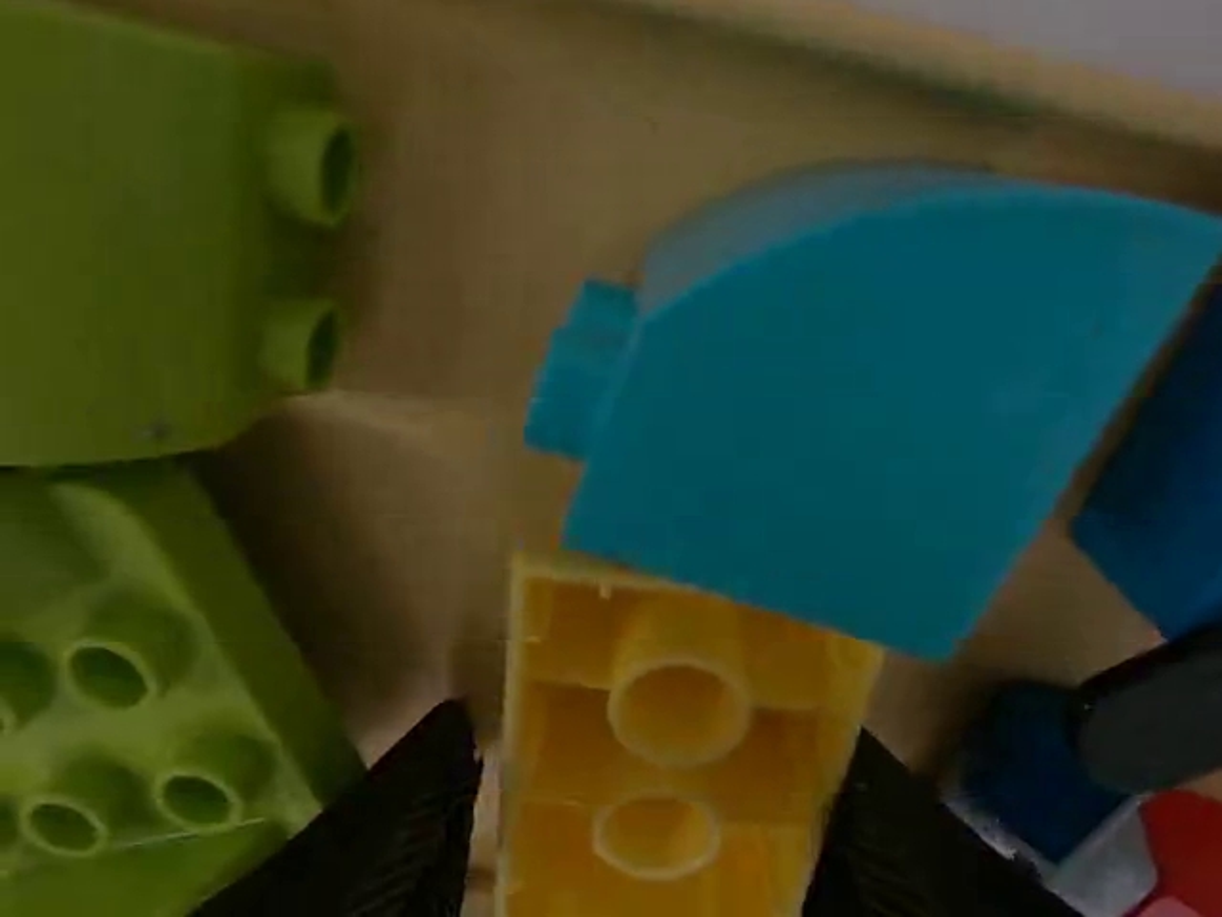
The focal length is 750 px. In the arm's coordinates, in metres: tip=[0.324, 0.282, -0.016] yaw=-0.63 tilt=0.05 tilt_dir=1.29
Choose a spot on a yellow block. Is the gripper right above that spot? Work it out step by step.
Yellow block: pixel (669, 734)
Where the gripper would land: (631, 736)
Gap right in the picture ≈ 0.004 m
Gap up in the picture ≈ 0.022 m
Picture right, in the arm's axes = (cos(yaw), sin(yaw)) = (cos(-0.63), sin(-0.63)) = (0.808, -0.589)
Picture up, in the arm's axes = (-sin(yaw), cos(yaw)) = (0.589, 0.808)
Move = gap right * picture right + gap up * picture up = 0.004 * (0.808, -0.589) + 0.022 * (0.589, 0.808) = (0.016, 0.015) m
Goal = tip + move = (0.324, 0.282) + (0.016, 0.015) = (0.340, 0.297) m
Length of the move = sqrt(0.016^2 + 0.015^2) = 0.022 m
Lined up (within 0.02 m)? 0.022 >= 0.02, so no
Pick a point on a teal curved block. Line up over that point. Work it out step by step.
Teal curved block: pixel (879, 402)
Where the gripper would land: (631, 736)
Gap right in the picture ≈ 0.016 m
Gap up in the picture ≈ 0.055 m
Picture right, in the arm's axes = (cos(yaw), sin(yaw)) = (cos(-0.63), sin(-0.63)) = (0.808, -0.589)
Picture up, in the arm's axes = (-sin(yaw), cos(yaw)) = (0.589, 0.808)
Move = gap right * picture right + gap up * picture up = 0.016 * (0.808, -0.589) + 0.055 * (0.589, 0.808) = (0.045, 0.035) m
Goal = tip + move = (0.324, 0.282) + (0.045, 0.035) = (0.369, 0.317) m
Length of the move = sqrt(0.045^2 + 0.035^2) = 0.057 m
Lined up before the move (within 0.02 m)? 0.057 >= 0.02, so no
